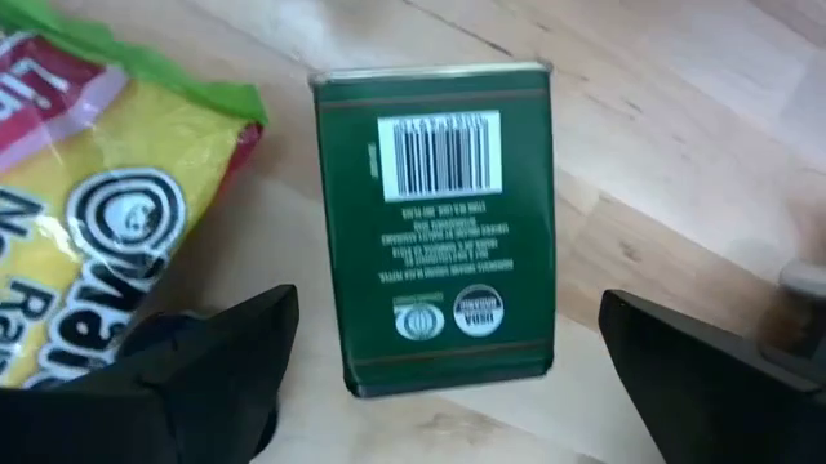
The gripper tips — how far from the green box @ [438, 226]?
About 2.2 cm
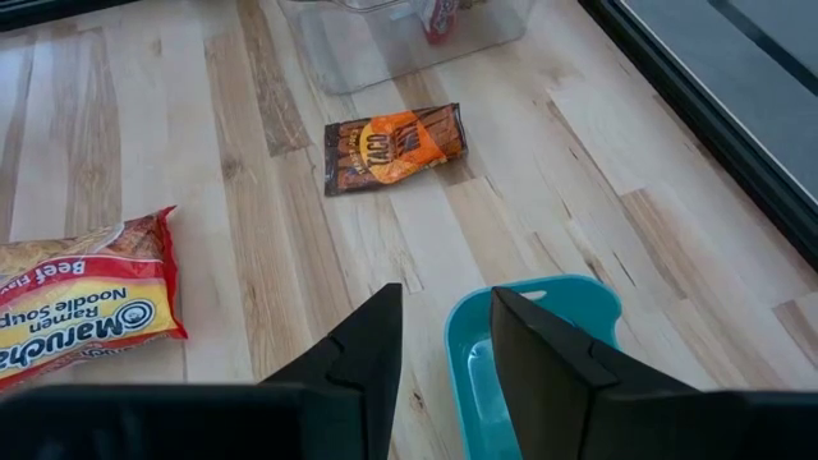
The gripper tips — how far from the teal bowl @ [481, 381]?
About 18.6 cm
